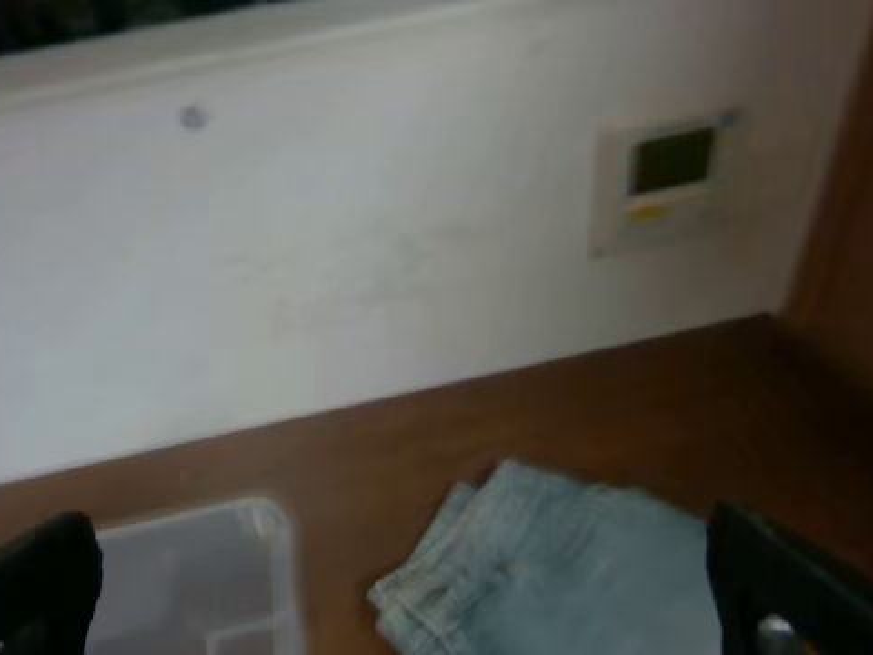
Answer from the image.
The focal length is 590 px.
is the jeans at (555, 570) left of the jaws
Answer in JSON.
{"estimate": false}
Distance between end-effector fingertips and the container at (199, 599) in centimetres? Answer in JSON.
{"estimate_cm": 41}
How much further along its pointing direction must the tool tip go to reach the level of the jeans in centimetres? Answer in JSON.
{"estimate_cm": 25}
